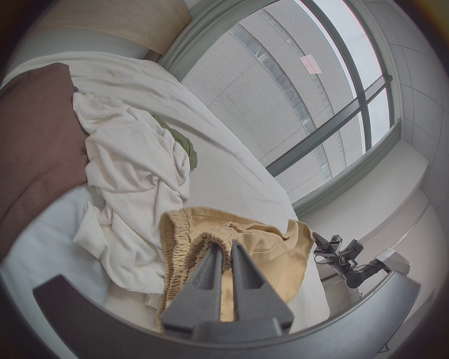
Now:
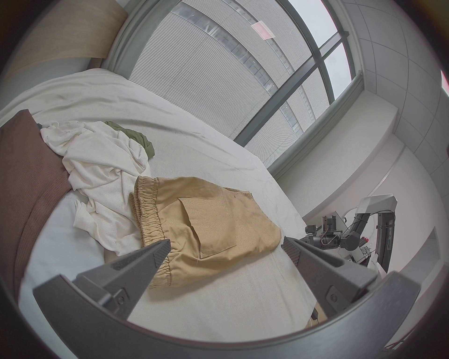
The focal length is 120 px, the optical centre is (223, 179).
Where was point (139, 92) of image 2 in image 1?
[189, 97]
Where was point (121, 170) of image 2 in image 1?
[160, 179]
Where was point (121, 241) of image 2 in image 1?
[136, 274]
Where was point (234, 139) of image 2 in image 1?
[266, 168]
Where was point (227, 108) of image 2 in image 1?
[267, 135]
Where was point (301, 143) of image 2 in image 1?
[331, 186]
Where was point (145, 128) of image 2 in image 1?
[190, 134]
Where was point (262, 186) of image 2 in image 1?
[287, 225]
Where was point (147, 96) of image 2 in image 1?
[196, 103]
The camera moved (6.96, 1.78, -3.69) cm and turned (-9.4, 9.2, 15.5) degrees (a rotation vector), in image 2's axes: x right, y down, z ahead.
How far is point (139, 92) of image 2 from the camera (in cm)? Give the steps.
In image 1: (189, 97)
Lens distortion: too large to triangulate
Depth by eye ≈ 56.2 cm
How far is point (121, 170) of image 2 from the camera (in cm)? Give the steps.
In image 1: (160, 179)
Lens distortion: too large to triangulate
Depth by eye ≈ 17.0 cm
